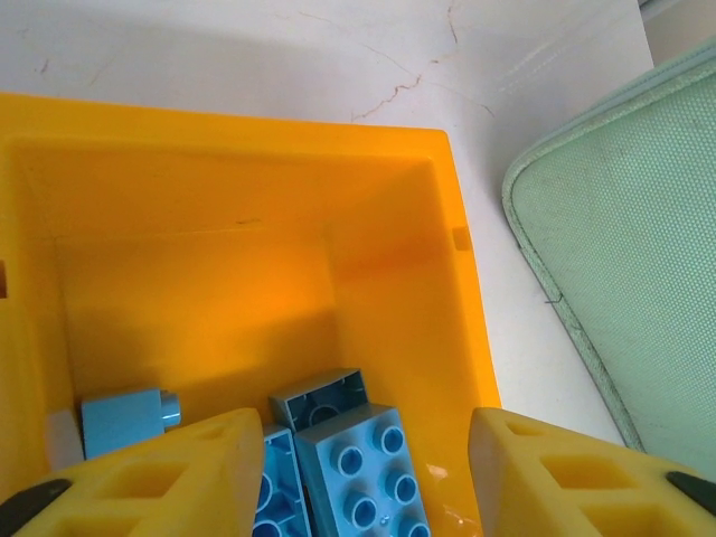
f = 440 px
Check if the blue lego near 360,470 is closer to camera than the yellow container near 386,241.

Yes

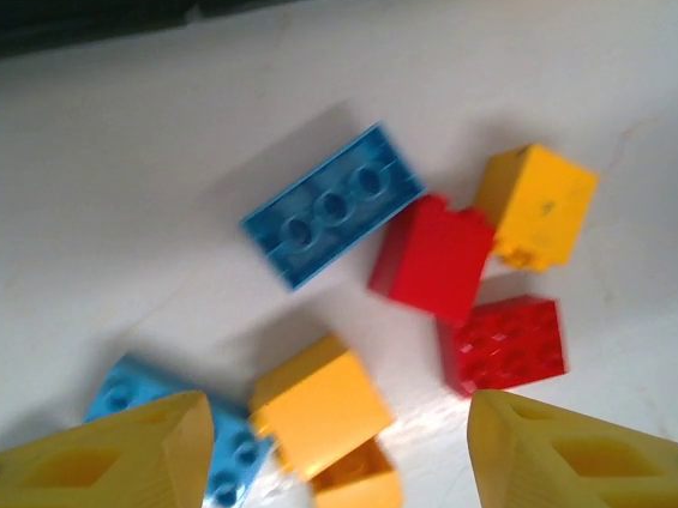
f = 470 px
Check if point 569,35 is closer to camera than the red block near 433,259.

No

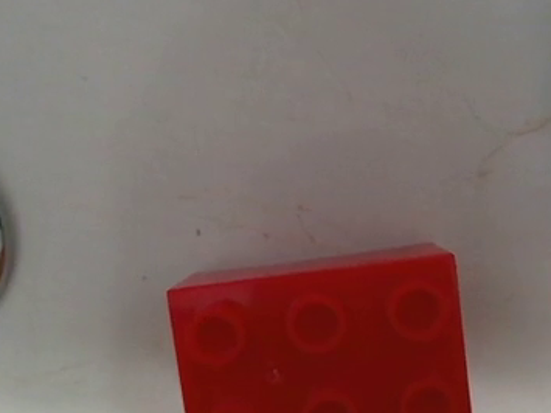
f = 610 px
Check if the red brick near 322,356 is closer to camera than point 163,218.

Yes

